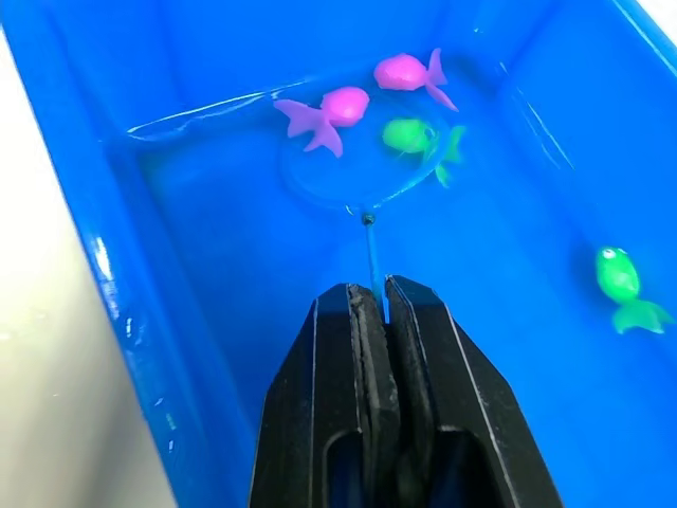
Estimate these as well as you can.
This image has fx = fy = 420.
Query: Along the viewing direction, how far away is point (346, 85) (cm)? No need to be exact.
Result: 19cm.
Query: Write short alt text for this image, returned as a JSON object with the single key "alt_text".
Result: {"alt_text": "A black gripper holding a thin blue hooped tool over colourful toy fish in a blue container"}
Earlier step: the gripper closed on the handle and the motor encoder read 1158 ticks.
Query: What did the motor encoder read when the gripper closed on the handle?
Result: 1158 ticks
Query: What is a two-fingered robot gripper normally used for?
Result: It is used for grasping, holding and moving objects.
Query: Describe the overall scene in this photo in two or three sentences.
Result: A black gripper reaches into a blue plastic container, holding a thin blue handle with a hoop at its end. Two pink and two green toy fish are in the container, some of them at or near the hoop. A pale surface is visible outside the container.
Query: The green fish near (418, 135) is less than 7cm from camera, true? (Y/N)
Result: N.
